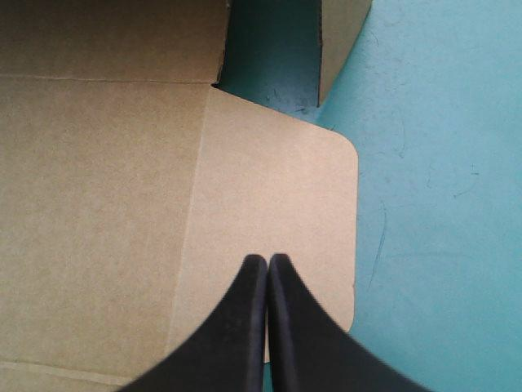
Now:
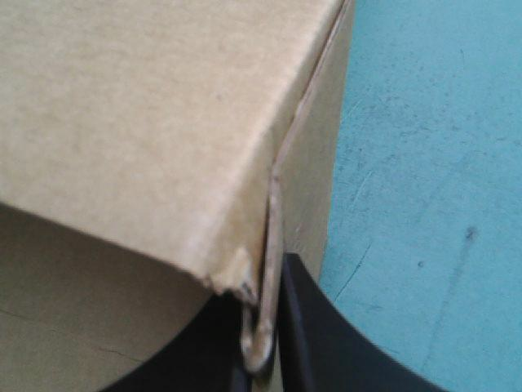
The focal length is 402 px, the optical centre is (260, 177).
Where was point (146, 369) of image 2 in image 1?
on the gripper
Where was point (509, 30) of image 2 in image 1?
out of view
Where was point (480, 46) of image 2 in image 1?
out of view
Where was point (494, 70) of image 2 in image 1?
out of view
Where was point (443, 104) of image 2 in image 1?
out of view
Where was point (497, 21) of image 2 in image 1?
out of view
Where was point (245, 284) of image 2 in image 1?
moved
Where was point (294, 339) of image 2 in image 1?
on the gripper
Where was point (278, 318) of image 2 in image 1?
on the gripper
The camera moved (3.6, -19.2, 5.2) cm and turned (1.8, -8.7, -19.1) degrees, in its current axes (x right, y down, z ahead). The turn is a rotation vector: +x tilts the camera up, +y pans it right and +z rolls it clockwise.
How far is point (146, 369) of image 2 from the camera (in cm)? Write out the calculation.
Same point in image 1: it moves with the camera, so can't triangulate
Depth by eye ~ 6.5 cm
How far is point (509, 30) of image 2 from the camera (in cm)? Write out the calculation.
Same point in image 1: out of view, so can't triangulate
Depth by eye ~ 31.1 cm
